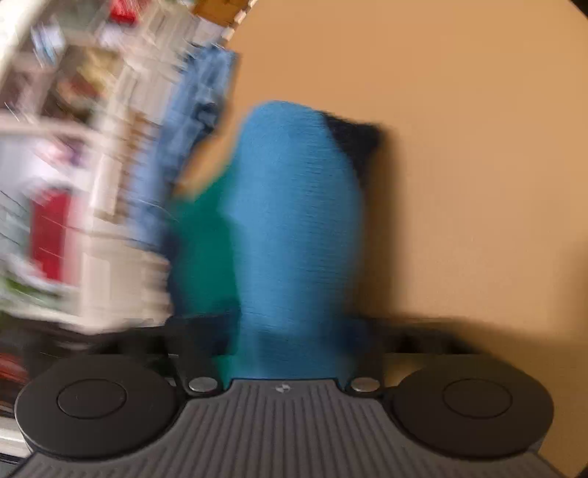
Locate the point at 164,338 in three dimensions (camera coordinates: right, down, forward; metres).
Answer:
(-0.037, 0.029, 0.075)

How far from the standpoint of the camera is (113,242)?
99.1 centimetres

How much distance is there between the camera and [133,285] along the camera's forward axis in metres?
1.068

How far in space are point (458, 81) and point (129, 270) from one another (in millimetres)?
1229

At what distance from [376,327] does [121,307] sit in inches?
49.11

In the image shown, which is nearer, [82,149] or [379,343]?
[379,343]

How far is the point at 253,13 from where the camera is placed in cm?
31.5

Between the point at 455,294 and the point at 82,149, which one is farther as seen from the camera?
the point at 82,149

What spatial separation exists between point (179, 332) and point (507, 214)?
0.130 meters

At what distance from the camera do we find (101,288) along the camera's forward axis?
3.221ft

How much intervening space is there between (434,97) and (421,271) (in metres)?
0.087

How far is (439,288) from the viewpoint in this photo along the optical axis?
105 mm

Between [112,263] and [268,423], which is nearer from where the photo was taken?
[268,423]

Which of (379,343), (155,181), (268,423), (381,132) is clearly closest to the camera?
(268,423)

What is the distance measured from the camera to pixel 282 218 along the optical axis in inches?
4.04

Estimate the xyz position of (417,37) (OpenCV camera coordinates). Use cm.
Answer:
(7.8, -12.0, 11.3)

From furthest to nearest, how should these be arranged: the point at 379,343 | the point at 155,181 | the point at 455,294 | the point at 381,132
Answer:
the point at 155,181
the point at 381,132
the point at 455,294
the point at 379,343

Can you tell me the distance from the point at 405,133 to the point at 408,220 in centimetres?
4.6

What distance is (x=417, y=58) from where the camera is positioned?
4.56 inches

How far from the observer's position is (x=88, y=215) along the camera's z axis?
907 millimetres

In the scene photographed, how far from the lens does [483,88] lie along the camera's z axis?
0.282 feet

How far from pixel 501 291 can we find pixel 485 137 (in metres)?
0.066

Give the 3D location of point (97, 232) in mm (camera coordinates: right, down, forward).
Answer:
(-767, -41, 942)
